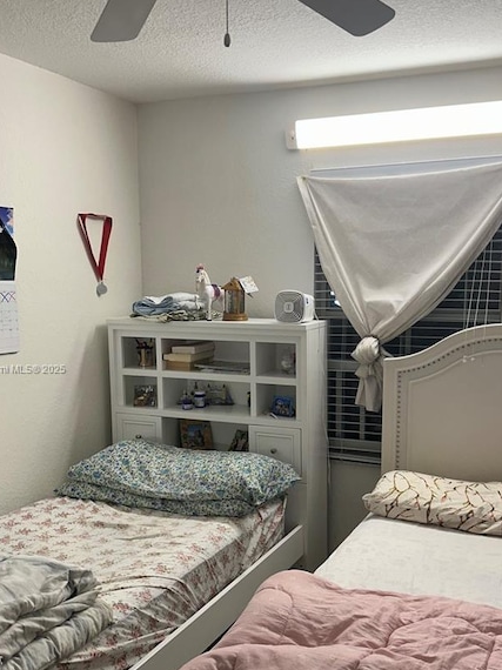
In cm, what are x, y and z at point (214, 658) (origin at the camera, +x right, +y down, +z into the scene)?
(-9, 76, 162)

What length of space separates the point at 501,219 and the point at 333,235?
79 centimetres

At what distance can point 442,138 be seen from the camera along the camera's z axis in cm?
324

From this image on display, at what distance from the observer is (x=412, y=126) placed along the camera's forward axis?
10.7 ft

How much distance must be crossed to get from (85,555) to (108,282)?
62.2 inches

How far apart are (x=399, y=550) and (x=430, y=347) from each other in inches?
41.2

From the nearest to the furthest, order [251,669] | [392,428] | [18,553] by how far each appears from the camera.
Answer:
[251,669]
[18,553]
[392,428]

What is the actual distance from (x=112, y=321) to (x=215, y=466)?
102 centimetres

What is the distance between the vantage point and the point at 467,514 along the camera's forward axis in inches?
108

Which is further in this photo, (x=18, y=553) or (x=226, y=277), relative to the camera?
(x=226, y=277)

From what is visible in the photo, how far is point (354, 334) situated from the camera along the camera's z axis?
354 centimetres

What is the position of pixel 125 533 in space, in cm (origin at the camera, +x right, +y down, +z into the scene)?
(-50, 79, 281)

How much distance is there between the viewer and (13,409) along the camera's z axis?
314 cm

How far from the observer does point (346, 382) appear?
3.58 meters

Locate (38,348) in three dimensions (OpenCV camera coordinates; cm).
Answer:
(-97, 6, 327)

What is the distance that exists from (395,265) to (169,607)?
187 centimetres

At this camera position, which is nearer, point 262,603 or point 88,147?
point 262,603

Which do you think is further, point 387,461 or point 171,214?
point 171,214

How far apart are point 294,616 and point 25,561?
83cm

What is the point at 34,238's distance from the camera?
324 centimetres

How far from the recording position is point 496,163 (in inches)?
124

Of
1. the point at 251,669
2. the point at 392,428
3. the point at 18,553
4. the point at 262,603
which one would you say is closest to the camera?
the point at 251,669

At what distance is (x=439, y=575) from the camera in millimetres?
2334
